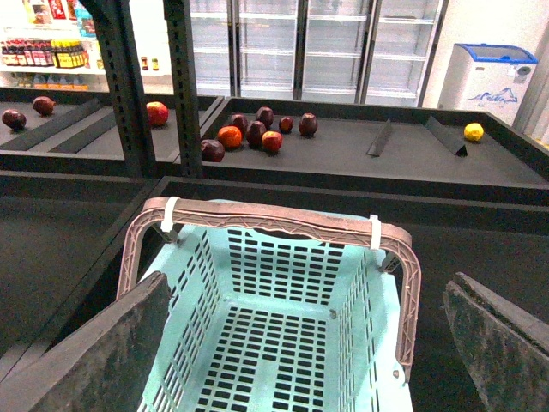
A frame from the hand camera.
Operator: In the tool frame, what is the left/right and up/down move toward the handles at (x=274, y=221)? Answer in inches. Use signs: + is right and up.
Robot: -0.3, -3.9
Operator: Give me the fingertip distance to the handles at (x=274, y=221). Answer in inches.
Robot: 8.5
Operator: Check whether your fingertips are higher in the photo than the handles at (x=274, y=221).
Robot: no
